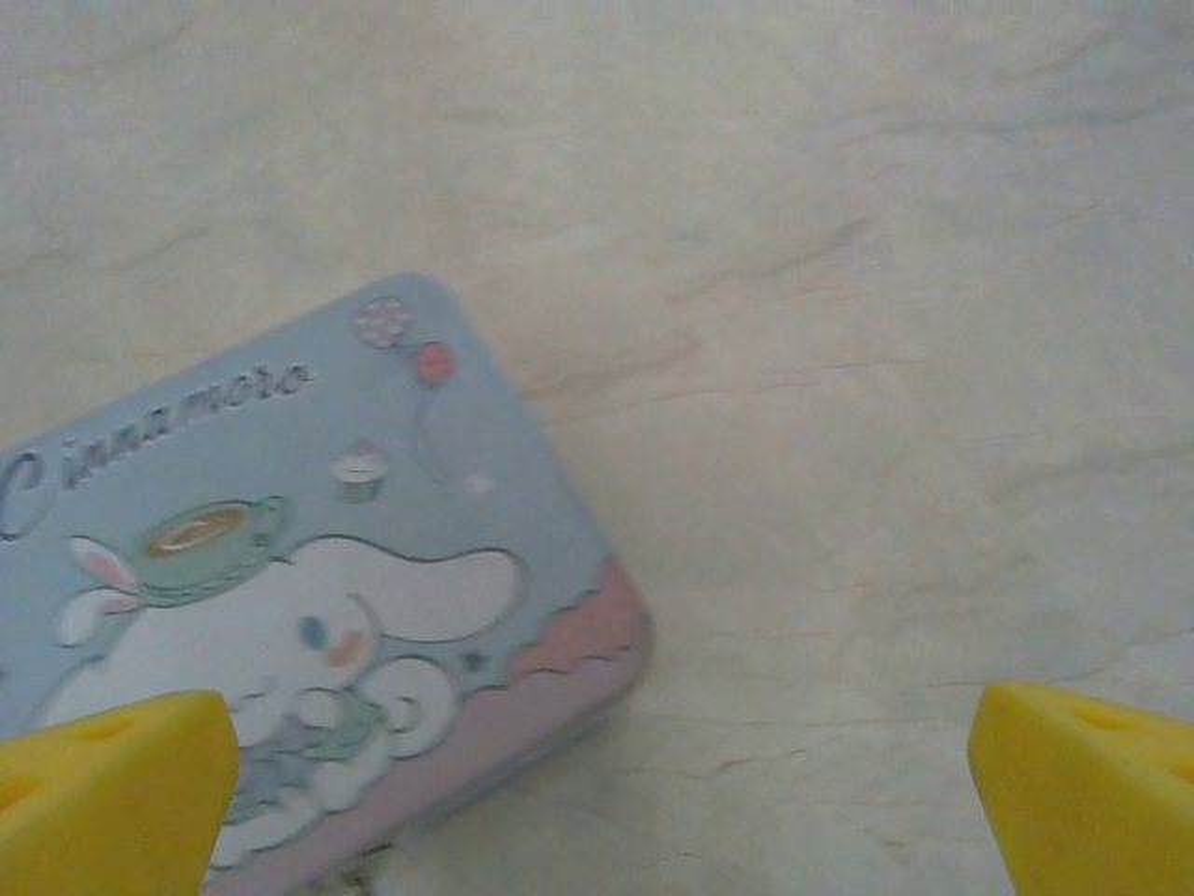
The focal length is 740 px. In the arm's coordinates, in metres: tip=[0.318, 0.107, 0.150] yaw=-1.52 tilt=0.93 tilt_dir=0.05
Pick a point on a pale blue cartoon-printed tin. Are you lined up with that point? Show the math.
Pale blue cartoon-printed tin: pixel (280, 579)
Going straight down, the gripper lands at: (600, 783)
Gap right in the image: about -0.073 m
Gap up in the image: about 0.040 m
Image right, in the arm's axes = (cos(yaw), sin(yaw)) = (cos(-1.52), sin(-1.52)) = (0.051, -0.999)
Image up, in the arm's axes = (-sin(yaw), cos(yaw)) = (0.999, 0.051)
Move = gap right * image right + gap up * image up = -0.073 * (0.051, -0.999) + 0.040 * (0.999, 0.051) = (0.036, 0.075) m
New position = tip + move = (0.318, 0.107) + (0.036, 0.075) = (0.354, 0.182) m
Distance to move = sqrt(0.036^2 + 0.075^2) = 0.083 m
Lined up (within 0.02 m)? 0.083 >= 0.02, so no
